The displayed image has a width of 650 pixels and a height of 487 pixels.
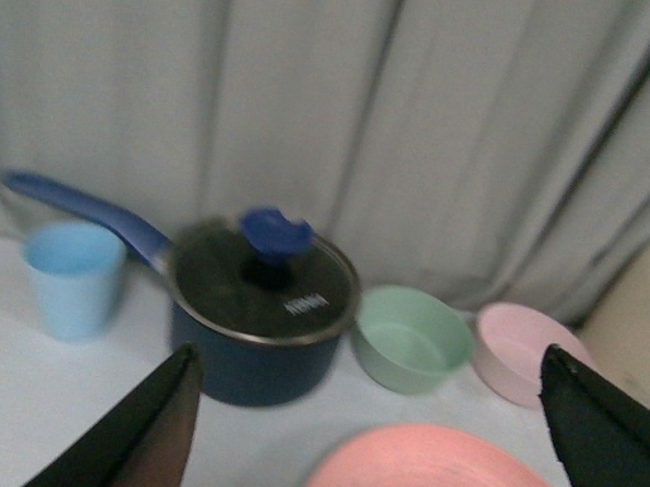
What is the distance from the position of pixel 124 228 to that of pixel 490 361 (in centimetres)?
36.8

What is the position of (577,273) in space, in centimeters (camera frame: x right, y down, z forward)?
(27.9, 3.3, 55.9)

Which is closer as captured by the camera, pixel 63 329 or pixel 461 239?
pixel 63 329

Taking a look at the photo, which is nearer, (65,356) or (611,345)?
(65,356)

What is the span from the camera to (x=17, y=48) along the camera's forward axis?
385mm

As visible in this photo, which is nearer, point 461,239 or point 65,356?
point 65,356

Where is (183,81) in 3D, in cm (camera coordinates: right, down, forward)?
(-11.3, -13.0, 40.0)

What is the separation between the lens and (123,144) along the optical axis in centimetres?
43.1

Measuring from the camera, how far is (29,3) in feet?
1.190

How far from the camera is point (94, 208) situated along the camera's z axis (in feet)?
1.410

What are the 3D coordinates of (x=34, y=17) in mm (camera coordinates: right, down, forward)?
(-214, -167, 362)

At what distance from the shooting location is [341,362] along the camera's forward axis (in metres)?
0.488

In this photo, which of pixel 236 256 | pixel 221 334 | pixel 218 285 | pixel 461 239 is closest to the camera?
pixel 221 334

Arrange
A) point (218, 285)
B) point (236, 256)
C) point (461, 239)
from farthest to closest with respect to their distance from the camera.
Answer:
point (461, 239) > point (236, 256) > point (218, 285)

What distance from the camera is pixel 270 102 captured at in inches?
16.17

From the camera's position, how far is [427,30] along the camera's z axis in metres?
0.378

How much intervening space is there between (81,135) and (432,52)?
11.75 inches

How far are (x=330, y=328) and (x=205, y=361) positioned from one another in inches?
3.95

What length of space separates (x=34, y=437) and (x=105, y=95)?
26.4 centimetres

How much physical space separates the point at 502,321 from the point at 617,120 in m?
0.233

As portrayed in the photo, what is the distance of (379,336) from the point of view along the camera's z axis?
526 mm

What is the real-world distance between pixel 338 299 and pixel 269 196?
12.3 centimetres

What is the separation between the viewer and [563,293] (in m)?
0.583
